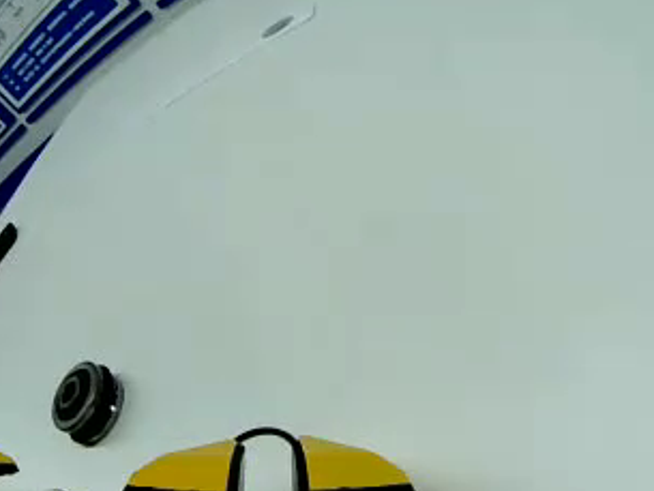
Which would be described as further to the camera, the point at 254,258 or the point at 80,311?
the point at 80,311

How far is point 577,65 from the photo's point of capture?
0.19 m

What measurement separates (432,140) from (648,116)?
104mm

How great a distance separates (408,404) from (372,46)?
260mm

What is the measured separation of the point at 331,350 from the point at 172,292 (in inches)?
4.65

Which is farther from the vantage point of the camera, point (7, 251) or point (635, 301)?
point (7, 251)

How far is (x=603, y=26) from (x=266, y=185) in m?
0.22

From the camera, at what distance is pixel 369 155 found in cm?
22.9

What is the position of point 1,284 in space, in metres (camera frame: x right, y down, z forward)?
(-0.405, 0.053, 0.463)

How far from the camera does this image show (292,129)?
0.29m

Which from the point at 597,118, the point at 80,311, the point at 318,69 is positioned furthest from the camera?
the point at 318,69

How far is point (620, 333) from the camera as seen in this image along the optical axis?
0.370 feet

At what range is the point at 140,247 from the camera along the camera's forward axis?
30.0cm

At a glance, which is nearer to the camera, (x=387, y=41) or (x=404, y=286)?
(x=404, y=286)

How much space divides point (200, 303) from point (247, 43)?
365 millimetres

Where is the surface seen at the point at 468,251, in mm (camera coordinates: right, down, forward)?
(52, 3, 162)

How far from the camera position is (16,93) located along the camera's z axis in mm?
2069

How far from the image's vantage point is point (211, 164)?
1.057ft

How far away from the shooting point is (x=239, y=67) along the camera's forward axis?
436 millimetres

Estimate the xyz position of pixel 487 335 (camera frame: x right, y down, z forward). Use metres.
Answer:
(0.052, 0.029, 0.138)

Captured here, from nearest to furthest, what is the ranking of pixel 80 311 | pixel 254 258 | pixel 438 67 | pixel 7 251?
pixel 254 258 < pixel 438 67 < pixel 80 311 < pixel 7 251

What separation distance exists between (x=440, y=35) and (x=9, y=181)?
316.3cm

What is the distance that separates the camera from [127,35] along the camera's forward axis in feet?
6.40
